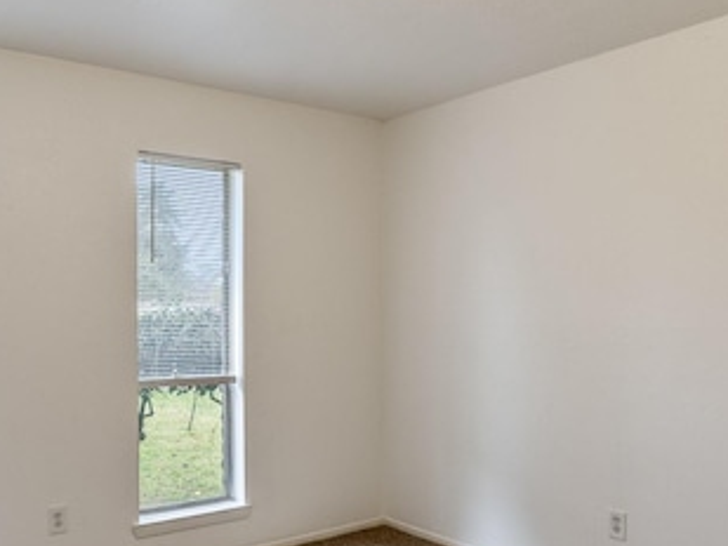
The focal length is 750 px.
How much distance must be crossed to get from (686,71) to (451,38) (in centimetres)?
98

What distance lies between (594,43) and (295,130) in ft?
5.51

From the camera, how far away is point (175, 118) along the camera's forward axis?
3.84 meters

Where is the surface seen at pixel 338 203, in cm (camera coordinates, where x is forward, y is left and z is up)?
(448, 16, 40)

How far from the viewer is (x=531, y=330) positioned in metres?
3.78

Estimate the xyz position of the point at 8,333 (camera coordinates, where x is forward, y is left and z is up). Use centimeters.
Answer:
(326, 160, -27)

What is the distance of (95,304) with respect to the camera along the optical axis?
3.52 meters

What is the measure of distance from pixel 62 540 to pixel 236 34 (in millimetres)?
2424

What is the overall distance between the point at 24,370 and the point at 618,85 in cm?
296

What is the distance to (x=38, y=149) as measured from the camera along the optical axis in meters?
3.40

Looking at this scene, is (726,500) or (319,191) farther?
(319,191)

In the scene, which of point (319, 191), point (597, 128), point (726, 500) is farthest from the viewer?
point (319, 191)

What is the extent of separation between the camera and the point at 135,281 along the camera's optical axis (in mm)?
3642

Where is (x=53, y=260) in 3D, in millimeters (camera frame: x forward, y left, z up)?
(3404, 1445, 56)

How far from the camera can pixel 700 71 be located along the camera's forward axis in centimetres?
317

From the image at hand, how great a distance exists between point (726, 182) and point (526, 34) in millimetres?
1014

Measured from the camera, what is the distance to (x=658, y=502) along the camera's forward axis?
10.6ft

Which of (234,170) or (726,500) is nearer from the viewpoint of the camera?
(726,500)

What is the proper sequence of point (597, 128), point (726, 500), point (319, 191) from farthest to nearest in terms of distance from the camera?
point (319, 191) → point (597, 128) → point (726, 500)

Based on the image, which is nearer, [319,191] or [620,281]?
[620,281]

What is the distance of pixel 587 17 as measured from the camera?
310 centimetres

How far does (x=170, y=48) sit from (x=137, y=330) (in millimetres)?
1345

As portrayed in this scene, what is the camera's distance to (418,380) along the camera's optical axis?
439 centimetres
